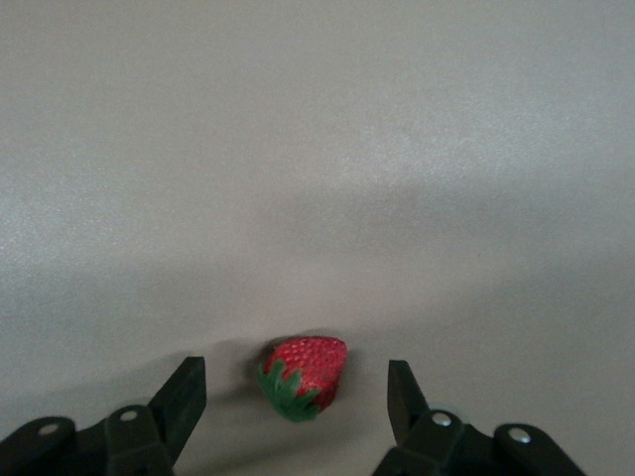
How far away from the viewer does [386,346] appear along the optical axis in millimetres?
176

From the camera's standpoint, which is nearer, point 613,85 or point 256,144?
point 256,144

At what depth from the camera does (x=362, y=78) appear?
0.169 metres

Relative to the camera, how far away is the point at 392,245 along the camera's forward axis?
174mm

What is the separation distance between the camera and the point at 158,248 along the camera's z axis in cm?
16.0

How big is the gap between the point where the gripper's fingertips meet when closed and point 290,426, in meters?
0.022

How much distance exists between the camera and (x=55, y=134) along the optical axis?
0.152 meters

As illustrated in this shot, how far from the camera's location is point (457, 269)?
0.180 metres

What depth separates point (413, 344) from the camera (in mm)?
178

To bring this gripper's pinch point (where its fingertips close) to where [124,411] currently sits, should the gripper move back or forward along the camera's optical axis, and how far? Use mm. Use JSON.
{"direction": "back", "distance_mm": 55}

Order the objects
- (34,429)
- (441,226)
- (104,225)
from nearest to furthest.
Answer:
(34,429)
(104,225)
(441,226)

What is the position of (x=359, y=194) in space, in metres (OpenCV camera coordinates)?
(0.017, -0.021, 0.171)

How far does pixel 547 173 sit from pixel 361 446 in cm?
15.7

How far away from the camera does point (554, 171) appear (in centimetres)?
18.5

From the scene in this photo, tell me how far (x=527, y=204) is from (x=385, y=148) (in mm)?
75

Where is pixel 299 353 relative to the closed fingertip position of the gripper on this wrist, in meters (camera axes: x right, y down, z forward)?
(0.002, -0.018, -0.011)

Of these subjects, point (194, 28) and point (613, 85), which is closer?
point (194, 28)

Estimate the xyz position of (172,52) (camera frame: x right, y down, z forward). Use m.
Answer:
(-0.061, -0.078, 0.157)

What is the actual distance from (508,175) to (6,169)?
215mm

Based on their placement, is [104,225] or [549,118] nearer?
[104,225]

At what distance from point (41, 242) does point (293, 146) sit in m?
0.110

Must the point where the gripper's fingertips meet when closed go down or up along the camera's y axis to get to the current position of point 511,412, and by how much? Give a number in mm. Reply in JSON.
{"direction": "down", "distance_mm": 21}

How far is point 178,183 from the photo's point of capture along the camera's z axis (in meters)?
0.160

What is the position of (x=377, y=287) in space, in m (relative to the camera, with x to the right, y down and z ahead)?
(0.026, 0.020, 0.174)

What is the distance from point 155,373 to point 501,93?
20.0cm

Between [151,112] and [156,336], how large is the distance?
9.3cm

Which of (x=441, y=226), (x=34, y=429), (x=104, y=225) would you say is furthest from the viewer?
(x=441, y=226)
